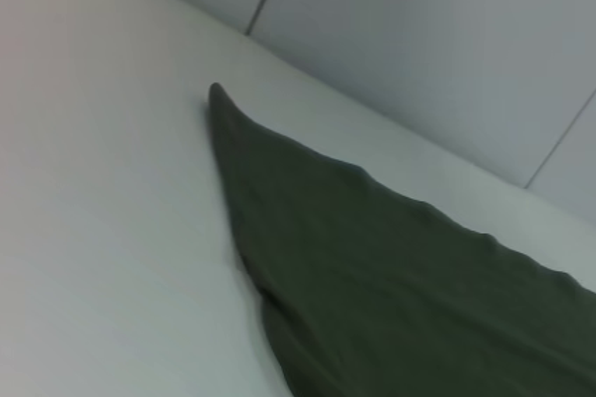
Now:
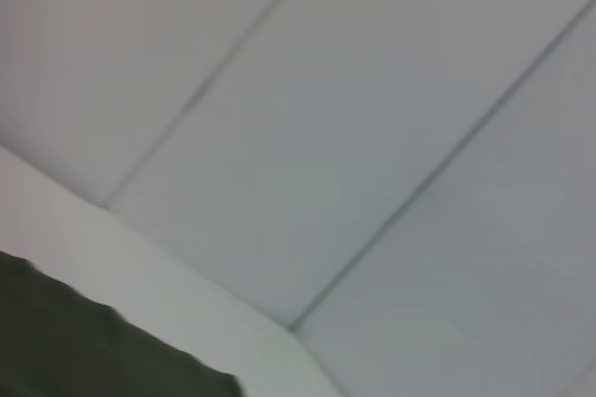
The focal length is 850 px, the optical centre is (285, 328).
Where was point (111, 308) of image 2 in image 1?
[566, 274]
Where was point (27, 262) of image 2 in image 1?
[490, 236]
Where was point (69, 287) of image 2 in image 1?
[528, 257]
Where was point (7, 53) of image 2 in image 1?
[440, 58]
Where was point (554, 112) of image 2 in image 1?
out of view
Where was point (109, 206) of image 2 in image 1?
[534, 187]
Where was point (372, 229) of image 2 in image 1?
out of view
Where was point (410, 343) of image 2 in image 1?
out of view
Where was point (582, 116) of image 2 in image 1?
out of view
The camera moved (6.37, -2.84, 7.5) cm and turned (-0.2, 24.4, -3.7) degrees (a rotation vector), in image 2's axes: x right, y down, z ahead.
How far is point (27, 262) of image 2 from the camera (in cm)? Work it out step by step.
In image 1: (490, 236)
Lens distortion: small
With the camera's turn undone = (490, 236) rotated by (0.2, -24.4, 3.7) degrees = (128, 236)
Shift in x = 128 - 27 = 101 px
Pixels from centre = 128 - 285 = -157 px
Depth = (focal length * move right - pixels from centre * move ahead) / shift = (850 * 6.37 - (-157) * 7.5) / 101 = (5414.5 - (-1177.5)) / 101 = 6592 / 101 = 65.3 cm
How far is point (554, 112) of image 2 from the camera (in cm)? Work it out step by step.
In image 1: out of view, so can't triangulate
Depth by eye: about 114.4 cm
